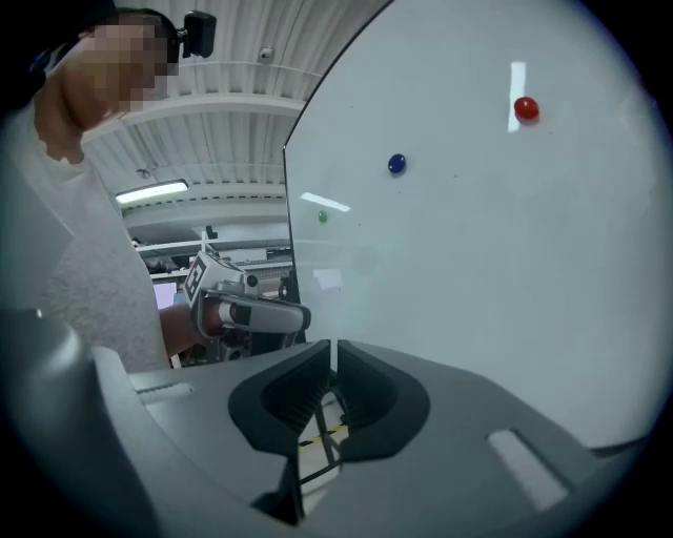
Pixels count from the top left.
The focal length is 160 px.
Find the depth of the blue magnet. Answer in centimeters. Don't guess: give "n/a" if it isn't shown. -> 20.5
